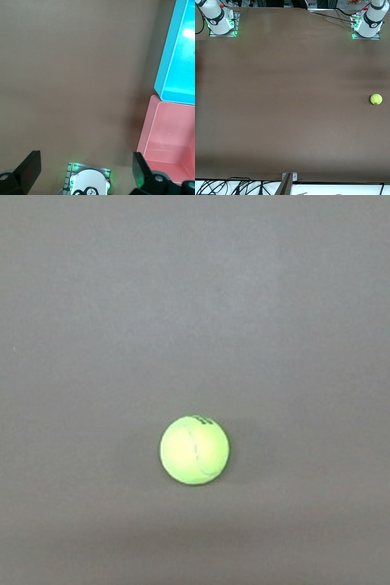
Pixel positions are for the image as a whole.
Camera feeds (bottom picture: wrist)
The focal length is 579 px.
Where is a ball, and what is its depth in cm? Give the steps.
Location: (193, 450)
Edge pixels: (159, 450), (230, 450)
Apparent size = 230 - 159 = 71 px
Actual size ≈ 6.6 cm
Distance from the camera = focal length · actual size / apparent size = 579 · 6.6 / 71 = 53.8 cm
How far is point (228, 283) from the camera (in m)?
0.566
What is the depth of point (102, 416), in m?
0.586
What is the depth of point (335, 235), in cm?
55.8
